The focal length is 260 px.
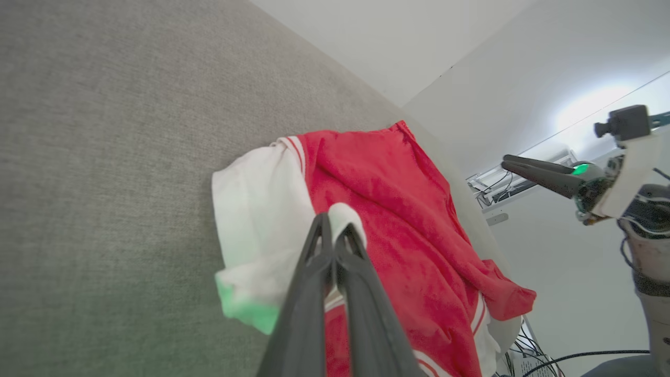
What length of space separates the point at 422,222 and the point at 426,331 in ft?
0.335

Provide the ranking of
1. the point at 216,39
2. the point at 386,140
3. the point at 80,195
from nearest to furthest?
1. the point at 80,195
2. the point at 216,39
3. the point at 386,140

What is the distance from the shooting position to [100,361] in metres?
0.100

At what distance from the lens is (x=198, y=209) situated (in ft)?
0.477

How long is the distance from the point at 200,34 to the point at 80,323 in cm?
20.6

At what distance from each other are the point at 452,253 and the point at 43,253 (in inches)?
12.58

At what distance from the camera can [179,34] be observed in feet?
0.628

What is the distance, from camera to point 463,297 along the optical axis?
27.8 centimetres

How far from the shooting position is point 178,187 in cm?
14.3

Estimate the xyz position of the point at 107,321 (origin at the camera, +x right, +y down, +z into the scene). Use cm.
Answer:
(-9.6, 6.0, 10.6)

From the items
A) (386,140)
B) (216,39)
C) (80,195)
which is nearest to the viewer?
(80,195)

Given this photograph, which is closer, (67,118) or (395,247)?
(67,118)

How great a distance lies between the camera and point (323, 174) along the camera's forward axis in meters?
0.216

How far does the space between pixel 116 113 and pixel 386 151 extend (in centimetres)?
25.2

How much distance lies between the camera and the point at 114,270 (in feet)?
0.371

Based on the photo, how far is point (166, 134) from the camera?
0.494 feet

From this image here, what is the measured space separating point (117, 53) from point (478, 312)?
411 millimetres

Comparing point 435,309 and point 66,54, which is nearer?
point 66,54

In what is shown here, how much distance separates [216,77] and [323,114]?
11.1 centimetres

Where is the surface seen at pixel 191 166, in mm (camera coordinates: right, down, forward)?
(-84, -9, 153)

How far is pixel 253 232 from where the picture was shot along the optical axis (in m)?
0.136

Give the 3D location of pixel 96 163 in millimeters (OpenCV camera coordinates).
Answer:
(-116, -9, 123)
